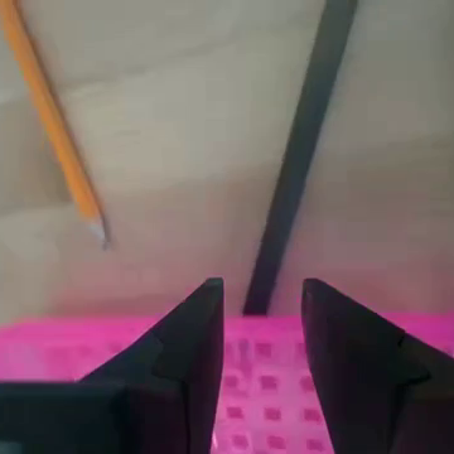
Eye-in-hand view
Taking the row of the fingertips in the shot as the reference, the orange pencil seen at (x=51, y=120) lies above it.
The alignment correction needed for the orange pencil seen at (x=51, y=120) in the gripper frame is 8 centimetres left and 4 centimetres up.
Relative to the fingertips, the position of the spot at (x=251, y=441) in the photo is lower.
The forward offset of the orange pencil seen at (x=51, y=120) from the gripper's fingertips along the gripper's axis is 7 centimetres.
